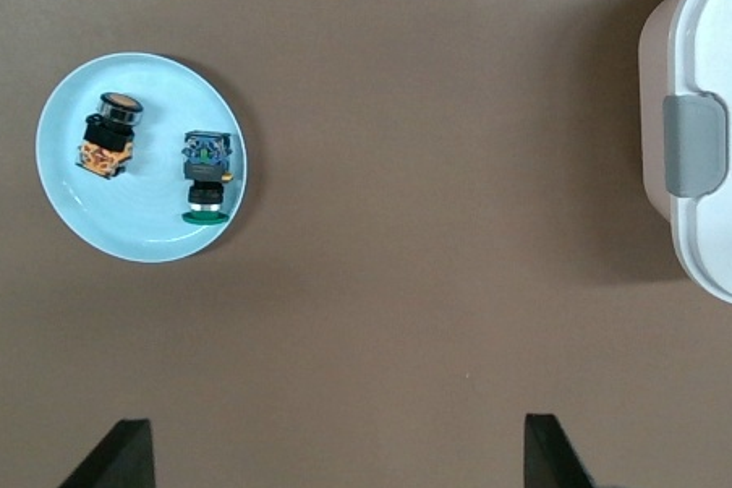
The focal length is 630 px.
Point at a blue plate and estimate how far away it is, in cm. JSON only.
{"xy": [127, 216], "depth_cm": 57.0}
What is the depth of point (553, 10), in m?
0.517
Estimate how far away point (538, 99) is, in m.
0.535
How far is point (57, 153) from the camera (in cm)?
55.3
